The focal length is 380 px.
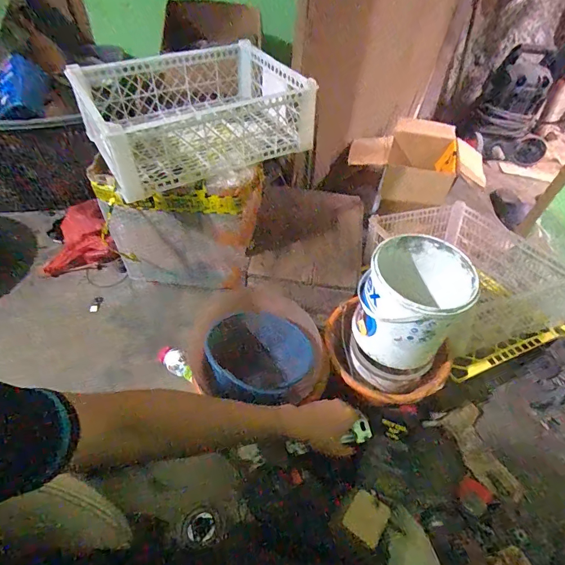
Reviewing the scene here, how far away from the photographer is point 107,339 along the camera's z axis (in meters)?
0.950

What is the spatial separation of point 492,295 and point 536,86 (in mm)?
894

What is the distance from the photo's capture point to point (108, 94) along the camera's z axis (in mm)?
817

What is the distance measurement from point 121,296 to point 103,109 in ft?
1.448

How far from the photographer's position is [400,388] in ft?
2.414

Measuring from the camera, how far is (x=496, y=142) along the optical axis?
1.505 meters

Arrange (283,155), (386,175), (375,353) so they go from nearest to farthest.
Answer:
(375,353), (283,155), (386,175)

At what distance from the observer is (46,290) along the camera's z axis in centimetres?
95.9

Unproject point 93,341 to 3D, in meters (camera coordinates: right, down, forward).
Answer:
(-0.469, 0.147, 0.943)

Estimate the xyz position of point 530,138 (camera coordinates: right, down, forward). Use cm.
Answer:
(97.5, -56.5, 149.2)

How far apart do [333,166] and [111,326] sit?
0.756 meters

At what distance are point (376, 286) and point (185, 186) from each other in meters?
0.415

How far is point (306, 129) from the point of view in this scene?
83.2 centimetres

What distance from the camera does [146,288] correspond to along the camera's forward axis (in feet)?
3.244

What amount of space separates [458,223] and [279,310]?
1.951 ft

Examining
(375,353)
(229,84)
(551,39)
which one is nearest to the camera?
(375,353)

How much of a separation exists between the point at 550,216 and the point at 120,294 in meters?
1.103

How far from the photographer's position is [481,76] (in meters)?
1.467

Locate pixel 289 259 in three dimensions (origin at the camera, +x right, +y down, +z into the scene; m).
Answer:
(0.018, -0.058, 0.973)

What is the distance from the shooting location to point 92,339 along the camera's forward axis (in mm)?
946

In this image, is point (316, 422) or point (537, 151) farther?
point (537, 151)

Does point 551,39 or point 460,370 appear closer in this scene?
point 460,370

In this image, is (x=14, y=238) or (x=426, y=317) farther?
(x=14, y=238)
